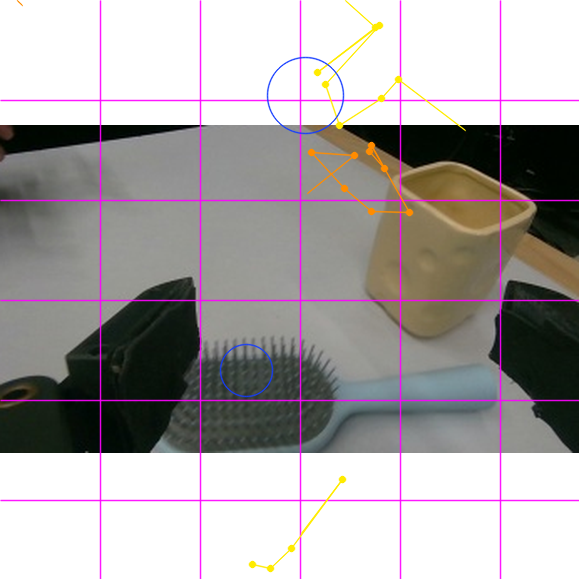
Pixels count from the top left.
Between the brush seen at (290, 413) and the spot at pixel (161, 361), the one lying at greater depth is the brush seen at (290, 413).
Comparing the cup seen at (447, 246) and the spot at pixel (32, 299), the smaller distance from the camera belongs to the cup seen at (447, 246).
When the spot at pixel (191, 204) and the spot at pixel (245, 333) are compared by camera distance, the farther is the spot at pixel (191, 204).
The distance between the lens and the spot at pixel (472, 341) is 29.6 cm.
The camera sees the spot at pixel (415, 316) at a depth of 27.8 cm.
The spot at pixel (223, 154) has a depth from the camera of 51.1 cm.
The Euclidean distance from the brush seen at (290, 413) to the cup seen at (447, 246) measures 14.4 cm.
